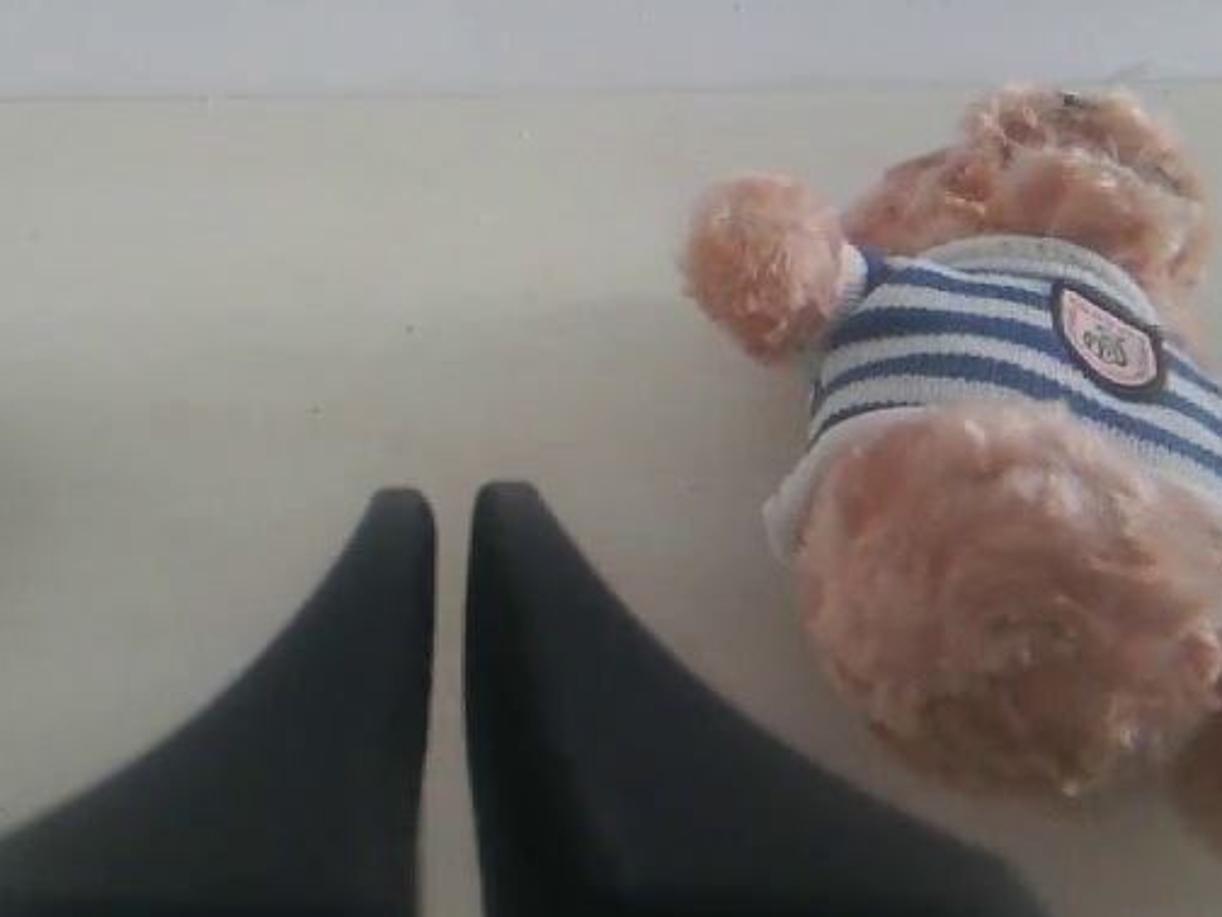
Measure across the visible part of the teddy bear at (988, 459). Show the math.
Physical size ≈ 12.5 cm
Opposite edges: (768, 531), (1220, 385)
Apparent size = sqrt((1220 - 768)^2 + (531 - 385)^2) = 475 px
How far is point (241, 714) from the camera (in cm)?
8.1
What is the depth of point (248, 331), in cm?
48.8
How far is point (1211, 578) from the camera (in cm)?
19.7
